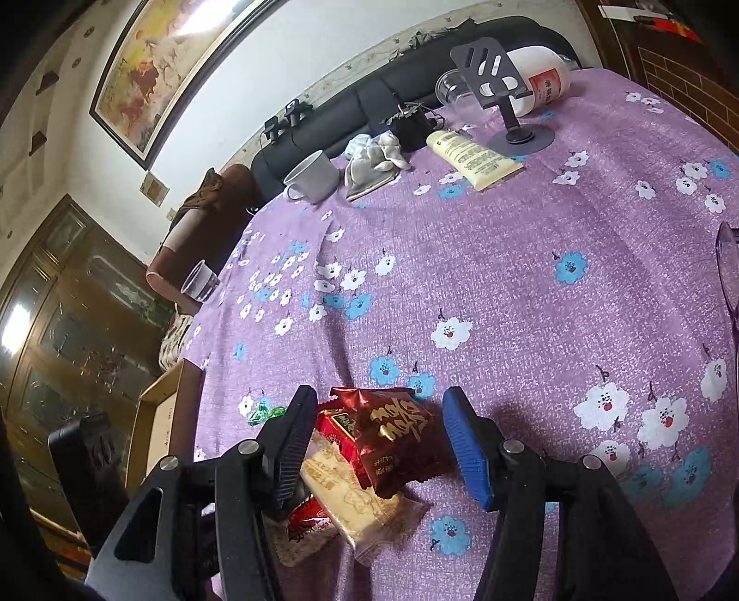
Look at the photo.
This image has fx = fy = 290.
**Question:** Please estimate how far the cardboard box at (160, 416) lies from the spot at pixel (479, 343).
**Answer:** 52.5 cm

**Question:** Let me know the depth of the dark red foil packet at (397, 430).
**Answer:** 11.8 cm

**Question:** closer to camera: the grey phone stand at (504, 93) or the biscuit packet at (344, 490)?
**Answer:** the biscuit packet

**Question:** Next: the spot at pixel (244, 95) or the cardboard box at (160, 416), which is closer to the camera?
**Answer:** the cardboard box at (160, 416)

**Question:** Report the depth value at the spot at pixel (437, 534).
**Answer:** 11.0 cm

